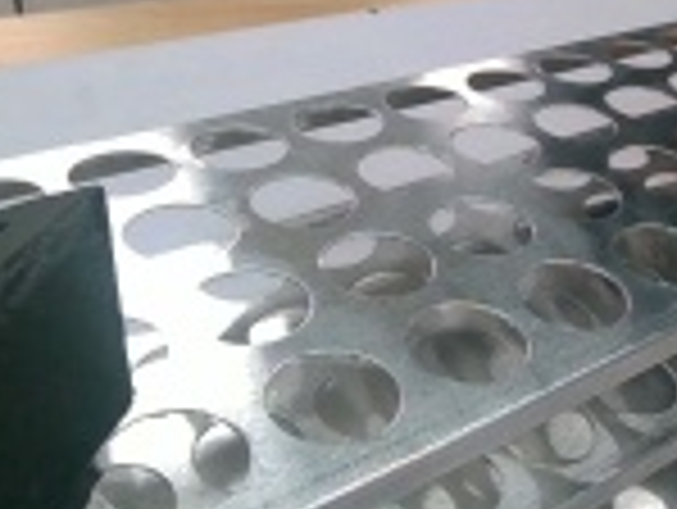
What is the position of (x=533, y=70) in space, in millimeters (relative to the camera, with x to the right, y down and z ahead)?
(48, -45, 237)

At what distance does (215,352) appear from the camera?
14.8 cm

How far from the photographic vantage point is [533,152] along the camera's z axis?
0.660ft

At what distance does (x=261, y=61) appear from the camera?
41.6 centimetres

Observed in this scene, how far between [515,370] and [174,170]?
0.257ft

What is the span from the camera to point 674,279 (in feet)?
0.538

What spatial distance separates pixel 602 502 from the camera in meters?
0.171

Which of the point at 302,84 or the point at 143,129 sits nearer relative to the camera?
the point at 143,129

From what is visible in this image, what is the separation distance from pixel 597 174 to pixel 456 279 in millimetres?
48

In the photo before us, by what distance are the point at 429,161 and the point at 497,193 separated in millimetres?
17

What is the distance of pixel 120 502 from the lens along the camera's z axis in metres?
0.126

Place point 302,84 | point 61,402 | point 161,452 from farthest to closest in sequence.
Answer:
1. point 302,84
2. point 161,452
3. point 61,402

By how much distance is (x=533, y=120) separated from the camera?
0.700 feet

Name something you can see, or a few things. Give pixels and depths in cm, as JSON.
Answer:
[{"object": "silver metal tube rack", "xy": [492, 320], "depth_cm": 15.5}]

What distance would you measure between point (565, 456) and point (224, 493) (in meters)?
0.063

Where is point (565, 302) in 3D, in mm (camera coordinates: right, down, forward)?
(38, 8, 159)

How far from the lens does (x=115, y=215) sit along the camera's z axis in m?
0.177
